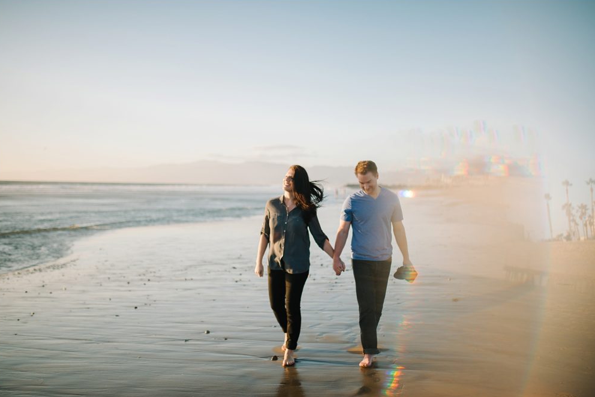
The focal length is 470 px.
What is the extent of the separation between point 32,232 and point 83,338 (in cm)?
1734

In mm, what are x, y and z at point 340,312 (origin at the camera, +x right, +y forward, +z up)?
(665, 7227, -1760)

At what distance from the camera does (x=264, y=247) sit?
5558mm

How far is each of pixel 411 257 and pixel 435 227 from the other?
30.3ft

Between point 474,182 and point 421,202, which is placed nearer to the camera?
point 421,202

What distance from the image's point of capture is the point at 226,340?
5.91 meters

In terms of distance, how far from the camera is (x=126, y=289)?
29.9 feet

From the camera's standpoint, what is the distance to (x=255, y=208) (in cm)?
3961

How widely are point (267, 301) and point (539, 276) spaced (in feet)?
18.8

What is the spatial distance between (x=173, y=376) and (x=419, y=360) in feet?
8.67

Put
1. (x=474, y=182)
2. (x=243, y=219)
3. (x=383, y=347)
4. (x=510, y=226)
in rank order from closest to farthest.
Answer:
1. (x=383, y=347)
2. (x=510, y=226)
3. (x=243, y=219)
4. (x=474, y=182)

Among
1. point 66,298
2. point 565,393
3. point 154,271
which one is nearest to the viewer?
point 565,393

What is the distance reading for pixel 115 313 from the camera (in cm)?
731

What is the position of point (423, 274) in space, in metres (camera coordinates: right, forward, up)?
(2.72, 10.06, -1.65)

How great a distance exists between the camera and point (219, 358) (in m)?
5.25

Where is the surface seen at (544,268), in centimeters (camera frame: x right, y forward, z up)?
(548, 1032, -155)

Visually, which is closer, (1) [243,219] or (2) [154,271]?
(2) [154,271]

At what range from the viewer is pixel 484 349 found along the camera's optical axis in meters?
5.42

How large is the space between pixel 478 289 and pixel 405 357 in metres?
3.89

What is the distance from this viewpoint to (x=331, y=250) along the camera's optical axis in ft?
17.2

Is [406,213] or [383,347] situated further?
[406,213]

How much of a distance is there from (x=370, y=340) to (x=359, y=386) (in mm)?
619

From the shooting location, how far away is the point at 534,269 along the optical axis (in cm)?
1032
